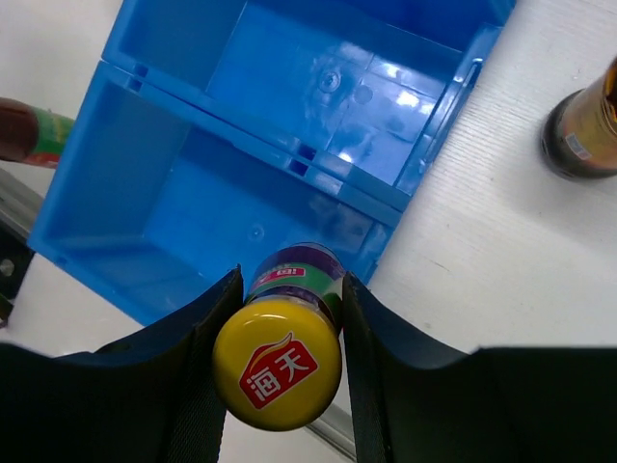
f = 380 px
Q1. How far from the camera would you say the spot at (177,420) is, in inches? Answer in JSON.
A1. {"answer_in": 3.0}

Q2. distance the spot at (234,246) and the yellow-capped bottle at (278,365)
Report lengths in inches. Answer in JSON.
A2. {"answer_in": 11.0}

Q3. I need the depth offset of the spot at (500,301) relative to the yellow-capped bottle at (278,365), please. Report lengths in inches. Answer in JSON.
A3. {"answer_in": 8.3}

